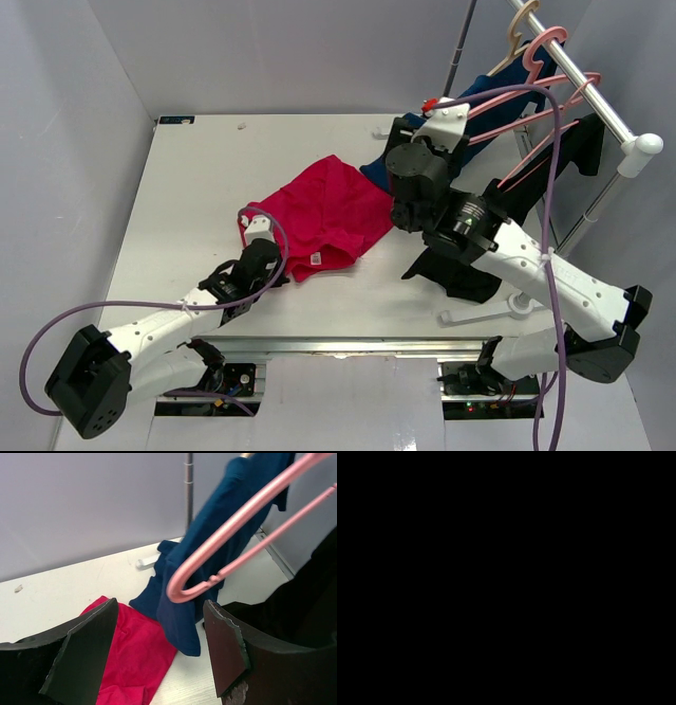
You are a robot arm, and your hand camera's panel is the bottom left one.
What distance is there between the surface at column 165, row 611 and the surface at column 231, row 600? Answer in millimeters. 305mm
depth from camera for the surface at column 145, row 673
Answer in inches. 19.2in
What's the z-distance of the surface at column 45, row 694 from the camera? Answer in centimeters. 6.9cm
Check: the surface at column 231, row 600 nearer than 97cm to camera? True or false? true
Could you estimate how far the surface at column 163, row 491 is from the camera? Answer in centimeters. 61.6cm
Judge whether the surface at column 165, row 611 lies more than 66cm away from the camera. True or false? false
